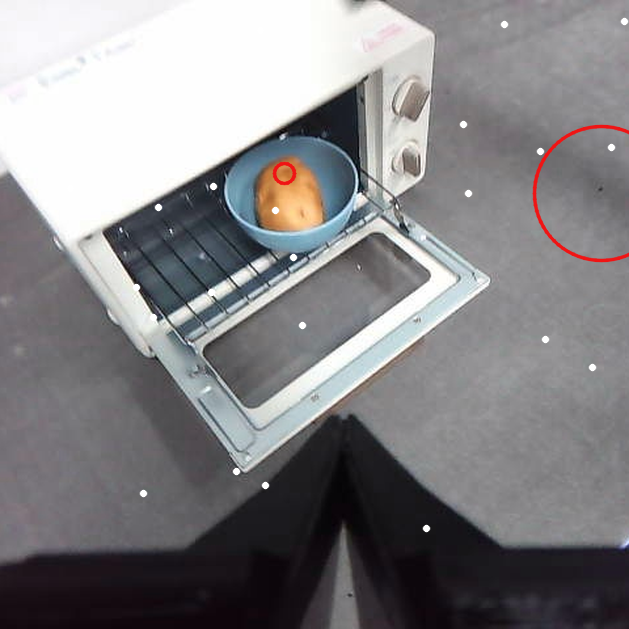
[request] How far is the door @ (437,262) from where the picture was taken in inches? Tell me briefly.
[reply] 23.3 inches or so.
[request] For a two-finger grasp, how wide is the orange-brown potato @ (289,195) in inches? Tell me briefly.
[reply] 2.5 inches, roughly.
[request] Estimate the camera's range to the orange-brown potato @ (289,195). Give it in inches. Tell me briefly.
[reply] 21.8 inches, roughly.
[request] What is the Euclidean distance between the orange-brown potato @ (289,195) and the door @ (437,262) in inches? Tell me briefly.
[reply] 6.3 inches
